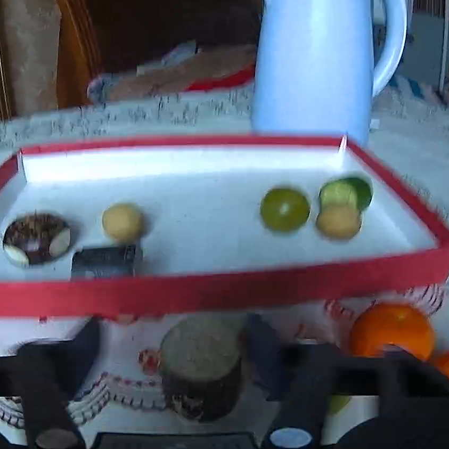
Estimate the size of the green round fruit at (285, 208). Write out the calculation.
Real size ≈ 3.2 cm
Opposite edges: (285, 186), (285, 234)
Size in pixels = 234 - 186 = 48 px
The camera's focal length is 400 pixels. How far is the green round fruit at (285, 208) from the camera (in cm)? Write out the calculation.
Distance = focal length * real size / size in pixels = 400 * 3.2 / 48 = 26.7 cm
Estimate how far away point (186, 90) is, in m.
1.134
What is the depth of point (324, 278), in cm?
20.1
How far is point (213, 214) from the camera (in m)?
0.299
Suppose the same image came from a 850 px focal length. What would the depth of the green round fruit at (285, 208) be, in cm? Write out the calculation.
Distance = focal length * real size / size in pixels = 850 * 3.2 / 48 = 56.7 cm
